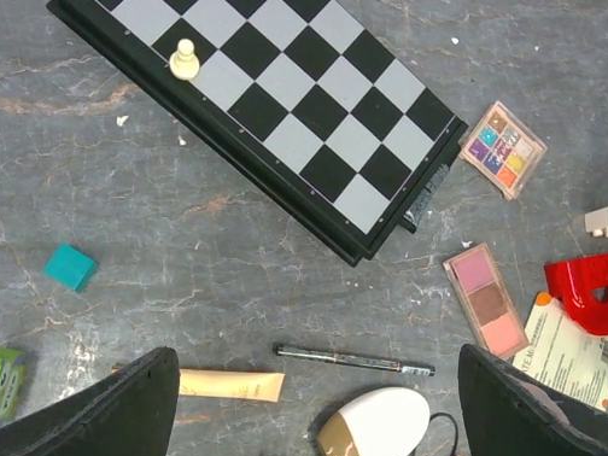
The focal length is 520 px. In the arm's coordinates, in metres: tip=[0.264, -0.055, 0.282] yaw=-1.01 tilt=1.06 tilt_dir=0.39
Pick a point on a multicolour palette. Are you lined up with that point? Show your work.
Multicolour palette: pixel (504, 150)
Where the gripper would land if lowered vertically: (217, 366)
Gap right in the picture ≈ 0.267 m
Gap up in the picture ≈ 0.208 m
Picture right, in the arm's axes = (cos(yaw), sin(yaw)) = (cos(-1.01), sin(-1.01)) = (0.532, -0.847)
Picture up, in the arm's axes = (-sin(yaw), cos(yaw)) = (0.847, 0.532)
Move = gap right × picture right + gap up × picture up = 0.267 × (0.532, -0.847) + 0.208 × (0.847, 0.532) = (0.318, -0.115) m
Goal = tip + move = (0.264, -0.055) + (0.318, -0.115) = (0.582, -0.170) m
Length of the move = √(0.318² + (-0.115)²) = 0.338 m
Lined up (within 0.02 m)? 0.338 ≥ 0.02, so no
